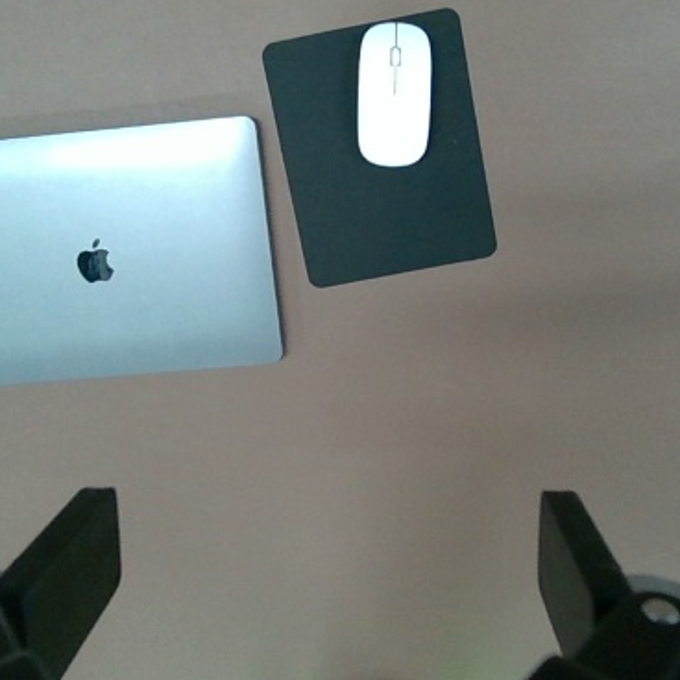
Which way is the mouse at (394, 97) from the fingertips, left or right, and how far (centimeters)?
right by 2.6
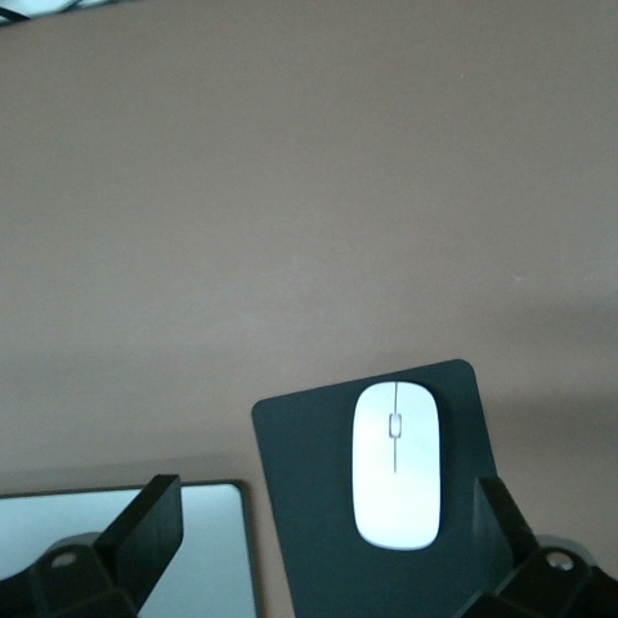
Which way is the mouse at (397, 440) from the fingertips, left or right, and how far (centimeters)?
right by 3.5
